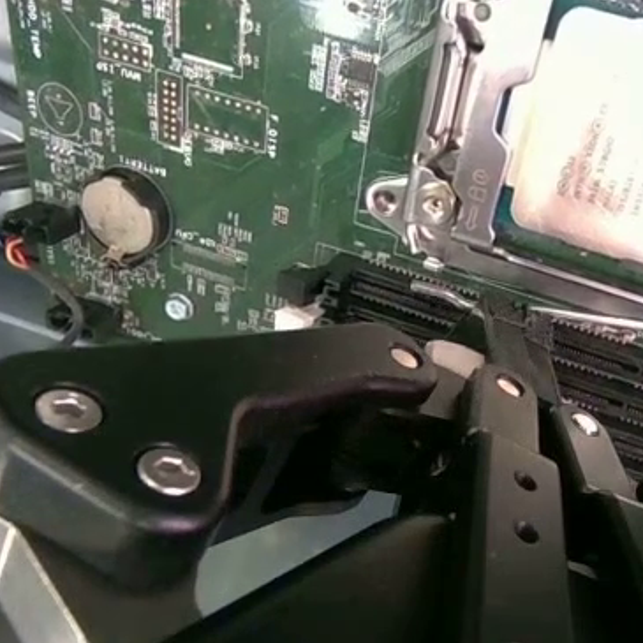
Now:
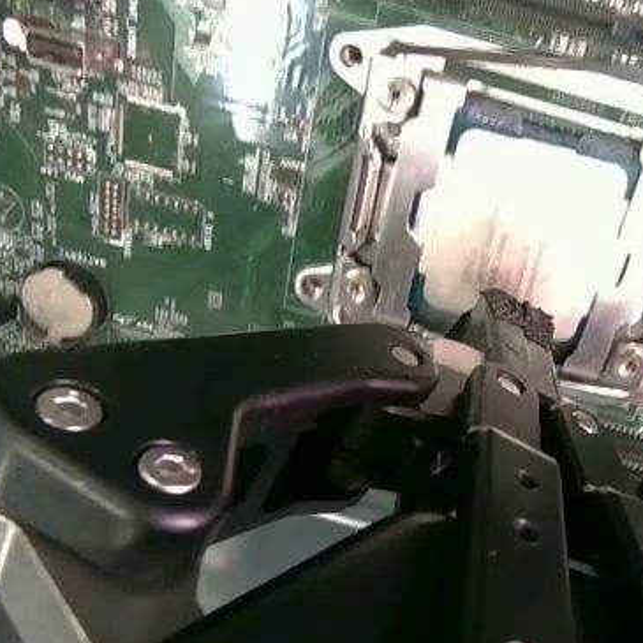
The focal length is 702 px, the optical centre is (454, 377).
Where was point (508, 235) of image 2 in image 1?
[614, 141]
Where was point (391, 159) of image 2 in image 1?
[478, 48]
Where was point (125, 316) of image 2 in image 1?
[188, 231]
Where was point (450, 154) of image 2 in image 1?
[548, 39]
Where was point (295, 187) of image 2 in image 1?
[367, 84]
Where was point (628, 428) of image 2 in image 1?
out of view
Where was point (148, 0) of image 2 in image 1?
out of view
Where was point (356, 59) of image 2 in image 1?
out of view
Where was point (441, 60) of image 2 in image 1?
out of view
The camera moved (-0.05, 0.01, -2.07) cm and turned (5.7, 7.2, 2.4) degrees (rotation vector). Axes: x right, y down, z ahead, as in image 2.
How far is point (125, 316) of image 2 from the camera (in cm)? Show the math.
Match in image 1: (188, 231)
Lens distortion: small
Without the rotation = (188, 231) rotated by (-5.7, -7.2, -2.4) degrees = (82, 310)
Disparity in x = 82 − 125 = -43 px
Pixels from centre = 82 − 454 = -372 px
Depth = (focal length × move right − pixels from centre × move ahead) ÷ disparity = (702 × (-0.05) − (-372) × (-2.07)) ÷ (-43) = (-35.1 − 770.04) ÷ (-43) = -805.14 ÷ (-43) = 18.7 cm
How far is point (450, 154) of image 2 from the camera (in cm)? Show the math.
Match in image 1: (548, 39)
Lens distortion: small
Without the rotation = (548, 39) rotated by (-5.7, -7.2, -2.4) degrees = (445, 122)
Disparity in y = 122 − 154 = -32 px
Pixels from centre = 122 − 377 = -255 px
Depth = (focal length × move down − pixels from centre × move ahead) ÷ disparity = (702 × 0.01 − (-255) × (-2.07)) ÷ (-32) = (7.02 − 527.85) ÷ (-32) = -520.83 ÷ (-32) = 16.3 cm
